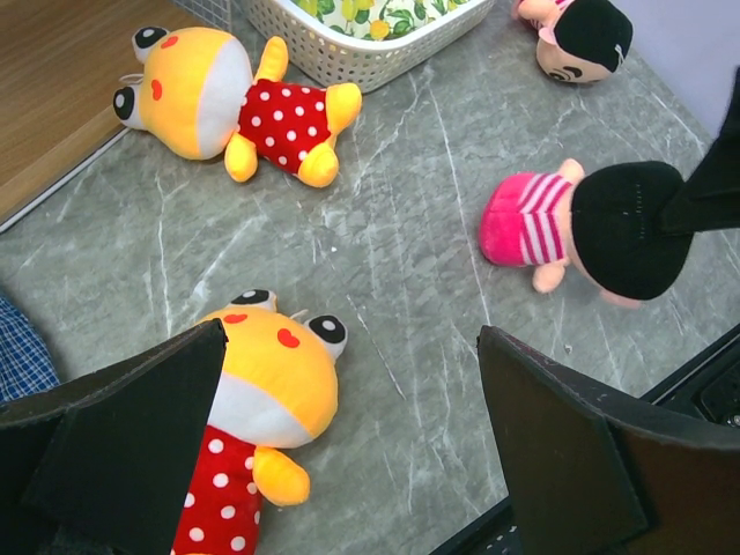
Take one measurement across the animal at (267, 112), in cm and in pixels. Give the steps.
True size ≈ 17.1 cm
Edge pixels: (143, 69), (336, 137)
Size in the image = √((336 − 143)² + (137 − 69)²) = 205 px
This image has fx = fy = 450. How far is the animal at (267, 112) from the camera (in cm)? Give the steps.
Distance from the camera = focal length × true size / size in the image = 450 × 17.1 / 205 = 37.5 cm
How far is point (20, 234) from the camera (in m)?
0.359
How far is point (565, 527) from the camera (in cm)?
8.3
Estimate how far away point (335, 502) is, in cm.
33.5
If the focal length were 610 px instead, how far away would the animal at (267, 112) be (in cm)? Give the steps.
Distance from the camera = focal length × true size / size in the image = 610 × 17.1 / 205 = 50.9 cm
